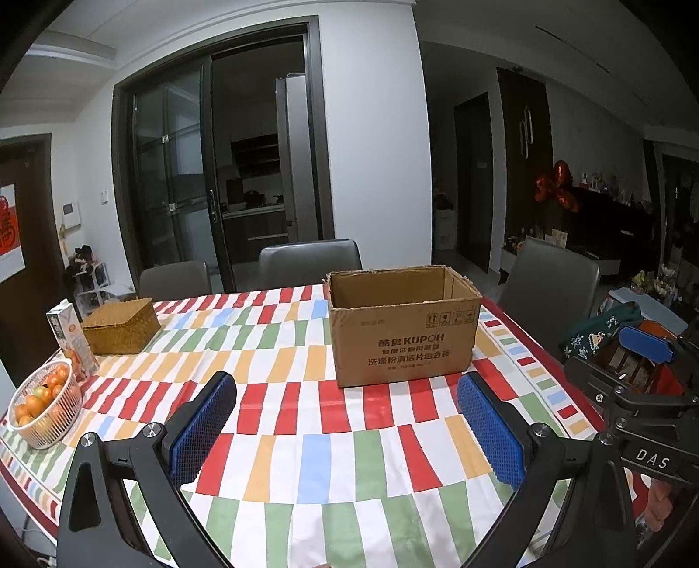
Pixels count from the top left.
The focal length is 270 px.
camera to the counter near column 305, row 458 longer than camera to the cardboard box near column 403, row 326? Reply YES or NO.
NO
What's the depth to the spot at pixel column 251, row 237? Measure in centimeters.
It's roughly 341.4cm from the lens.
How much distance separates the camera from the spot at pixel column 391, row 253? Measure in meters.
The camera is 1.594m from the spot at pixel column 391, row 253.
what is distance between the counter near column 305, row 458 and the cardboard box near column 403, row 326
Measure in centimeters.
I'd say 22.9cm.
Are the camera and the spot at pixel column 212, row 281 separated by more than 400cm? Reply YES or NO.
NO
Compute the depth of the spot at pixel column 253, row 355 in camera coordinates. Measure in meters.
That's 0.522m.
